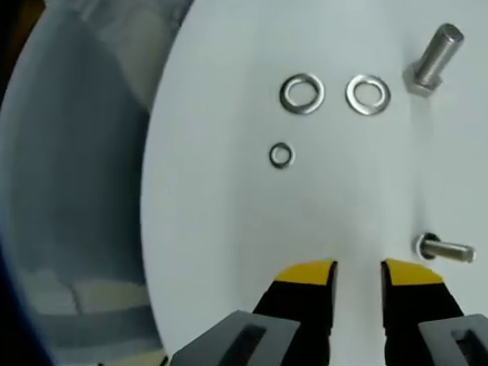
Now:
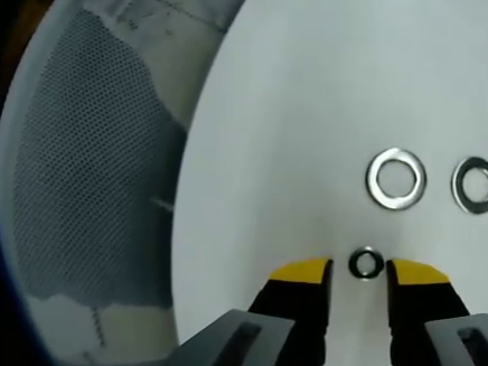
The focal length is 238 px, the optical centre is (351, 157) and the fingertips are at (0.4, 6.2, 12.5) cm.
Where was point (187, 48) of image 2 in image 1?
[150, 40]
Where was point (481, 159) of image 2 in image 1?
[372, 76]
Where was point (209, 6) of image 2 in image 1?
[169, 3]
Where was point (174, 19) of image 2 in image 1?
[140, 16]
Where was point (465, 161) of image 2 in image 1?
[358, 79]
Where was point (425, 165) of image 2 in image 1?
[325, 84]
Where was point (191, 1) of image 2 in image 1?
[155, 0]
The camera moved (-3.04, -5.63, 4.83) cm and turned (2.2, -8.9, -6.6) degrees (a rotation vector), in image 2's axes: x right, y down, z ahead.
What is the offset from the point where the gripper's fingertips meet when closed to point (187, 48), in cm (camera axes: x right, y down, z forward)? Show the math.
Same point in image 1: (150, 40)
Lens distortion: too large to triangulate
Depth ≈ 16.2 cm
Right of the camera ≈ -14.9 cm
Down from the camera ≈ -9.9 cm
From the fingertips = (right, down, depth) − fingertips = (-14.9, -9.9, 16.2) − (0.4, 6.2, 12.5) = (-15.3, -16.1, 3.7) cm
Between the fingers? no
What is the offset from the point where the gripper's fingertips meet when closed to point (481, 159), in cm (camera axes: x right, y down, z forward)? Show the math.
Same point in image 1: (372, 76)
Lens distortion: noticeable, but triangulation still works here
With the camera's turn undone = (372, 76) rotated by (-2.2, 8.9, 6.6) degrees = (418, 89)
Parallax in y = 89 − 159 = -70 px
Pixels from centre = 89 − 157 = -68 px
Depth = (focal length × move down − pixels from centre × move ahead) ÷ parallax = (238 × (-5.63) − (-68) × 4.83) ÷ (-70) = (-1339.94 − (-328.44)) ÷ (-70) = -1011.5 ÷ (-70) = 14.4 cm
Right of the camera ≈ 8.8 cm
Down from the camera ≈ 0.2 cm
From the fingertips = (right, down, depth) − fingertips = (8.8, 0.2, 14.4) − (0.4, 6.2, 12.5) = (8.4, -6.0, 1.9) cm
Between the fingers? no
